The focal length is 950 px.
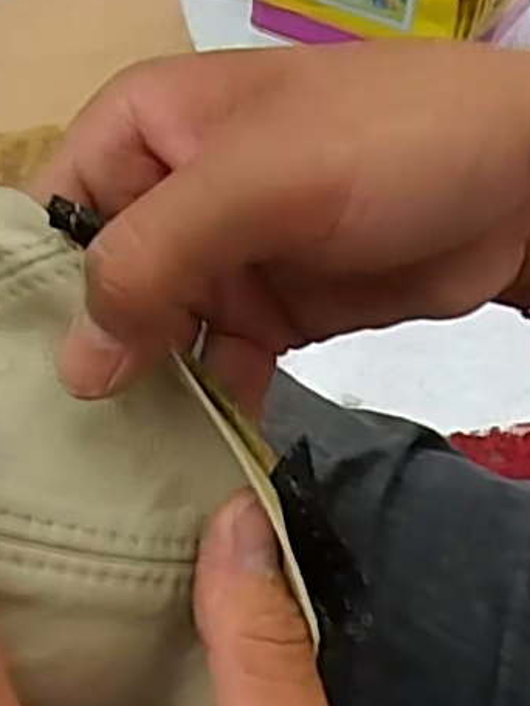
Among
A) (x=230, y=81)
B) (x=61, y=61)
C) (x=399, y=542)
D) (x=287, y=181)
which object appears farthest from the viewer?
(x=61, y=61)

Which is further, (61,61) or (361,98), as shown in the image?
(61,61)

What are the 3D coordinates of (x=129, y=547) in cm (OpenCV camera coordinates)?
(-2.9, 4.1, 19.9)

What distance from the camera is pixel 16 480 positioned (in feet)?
0.63

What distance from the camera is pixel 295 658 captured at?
191mm

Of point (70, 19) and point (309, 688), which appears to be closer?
point (309, 688)

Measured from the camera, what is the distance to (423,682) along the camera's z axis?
0.35 m

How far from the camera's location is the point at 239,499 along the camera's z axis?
201 mm

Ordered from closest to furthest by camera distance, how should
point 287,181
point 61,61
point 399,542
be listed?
point 287,181 < point 399,542 < point 61,61

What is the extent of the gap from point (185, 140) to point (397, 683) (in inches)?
9.26

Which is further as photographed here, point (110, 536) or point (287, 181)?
point (110, 536)

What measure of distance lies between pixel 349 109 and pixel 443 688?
0.24m

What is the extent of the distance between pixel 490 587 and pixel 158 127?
0.25 meters

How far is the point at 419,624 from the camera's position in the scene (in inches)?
14.41

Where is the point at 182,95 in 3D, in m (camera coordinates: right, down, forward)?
(-0.018, -0.055, 0.200)

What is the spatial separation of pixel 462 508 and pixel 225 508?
226mm

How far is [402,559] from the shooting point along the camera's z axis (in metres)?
0.38

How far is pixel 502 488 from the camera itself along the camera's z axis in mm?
416

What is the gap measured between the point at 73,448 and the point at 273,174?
76mm

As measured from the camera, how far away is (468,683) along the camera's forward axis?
1.171ft

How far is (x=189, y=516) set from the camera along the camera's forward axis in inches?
8.41

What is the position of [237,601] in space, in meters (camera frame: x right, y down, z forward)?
(-0.006, 0.050, 0.193)

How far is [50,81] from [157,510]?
0.81 m
